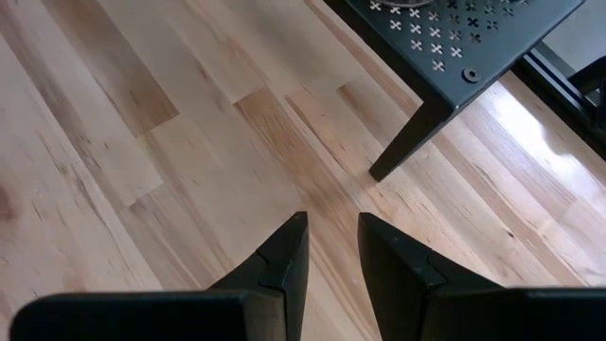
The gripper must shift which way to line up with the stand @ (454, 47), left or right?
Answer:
Right.
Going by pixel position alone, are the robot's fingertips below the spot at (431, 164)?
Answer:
Yes.
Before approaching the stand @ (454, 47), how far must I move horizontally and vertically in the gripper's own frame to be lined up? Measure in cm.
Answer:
6.8 centimetres to the right, 6.0 centimetres up.
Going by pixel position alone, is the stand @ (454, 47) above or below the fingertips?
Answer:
Above.
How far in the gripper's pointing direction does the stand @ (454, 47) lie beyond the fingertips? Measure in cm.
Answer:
8.4 centimetres.
